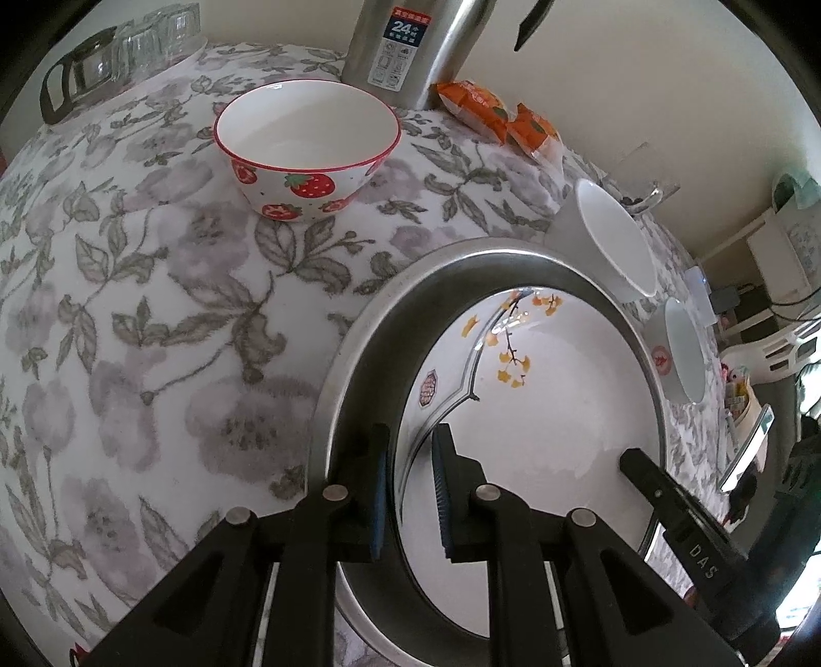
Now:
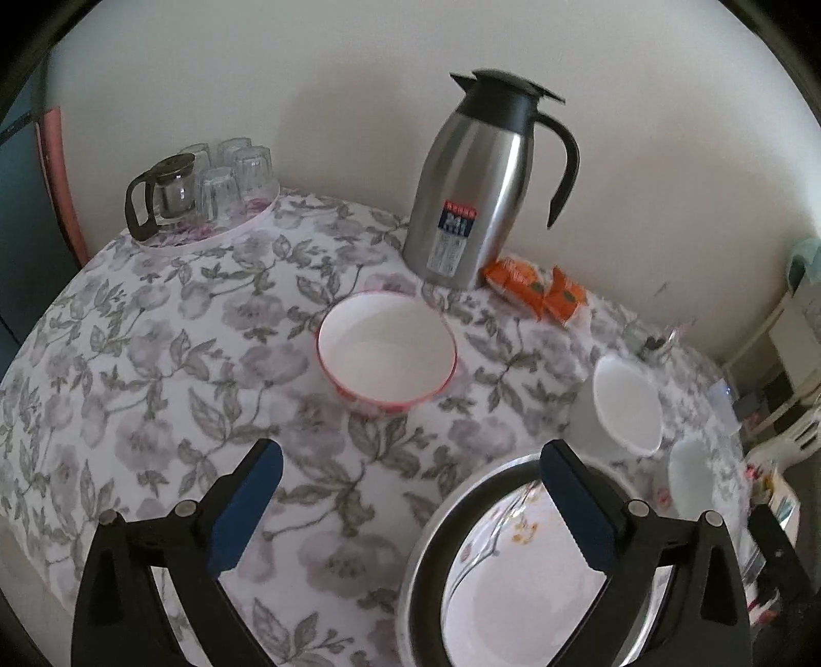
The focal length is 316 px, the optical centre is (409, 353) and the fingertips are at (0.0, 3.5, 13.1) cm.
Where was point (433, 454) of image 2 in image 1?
[370, 261]
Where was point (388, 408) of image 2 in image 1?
[302, 184]
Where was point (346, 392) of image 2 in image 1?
[243, 165]
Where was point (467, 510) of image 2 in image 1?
[421, 313]
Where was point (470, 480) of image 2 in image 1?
[419, 266]
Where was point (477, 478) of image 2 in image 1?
[431, 264]
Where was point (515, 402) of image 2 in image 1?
[477, 216]
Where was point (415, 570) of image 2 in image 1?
[339, 402]
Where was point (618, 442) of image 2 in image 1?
[614, 267]
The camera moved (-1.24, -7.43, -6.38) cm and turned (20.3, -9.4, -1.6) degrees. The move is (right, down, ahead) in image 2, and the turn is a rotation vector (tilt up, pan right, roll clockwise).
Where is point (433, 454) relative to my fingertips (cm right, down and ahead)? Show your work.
In image 1: (370, 261)
Lens distortion: too large to triangulate
Depth by eye ≈ 26.4 cm
Right of the camera ≈ 2.1 cm
Down from the camera ≈ 8.8 cm
From the fingertips = (right, down, depth) - fingertips = (2.1, 8.8, 26.4) - (0.0, 3.5, 13.1) = (2.1, 5.3, 13.3) cm
Between the fingers? no
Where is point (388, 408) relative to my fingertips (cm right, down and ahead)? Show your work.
In image 1: (302, 184)
Lens distortion: too large to triangulate
Depth by eye ≈ 22.5 cm
Right of the camera = (x - centre x) * depth / focal length = (388 - 409) * 22.5 / 316 = -1.5 cm
Down from the camera = (y - centre y) * depth / focal length = (408 - 353) * 22.5 / 316 = 3.9 cm
From the fingertips = (right, down, depth) - fingertips = (-1.5, 3.9, 22.5) - (0.0, 3.5, 13.1) = (-1.5, 0.4, 9.4) cm
Between the fingers? no
